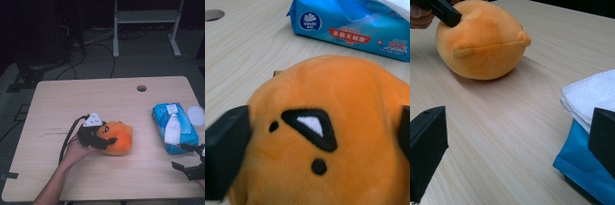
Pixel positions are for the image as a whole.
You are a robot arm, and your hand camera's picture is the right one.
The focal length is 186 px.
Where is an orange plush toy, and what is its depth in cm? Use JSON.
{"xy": [483, 44], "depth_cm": 23.7}
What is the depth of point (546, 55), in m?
0.349
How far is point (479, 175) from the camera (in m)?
0.174
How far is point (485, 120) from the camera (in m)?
0.228
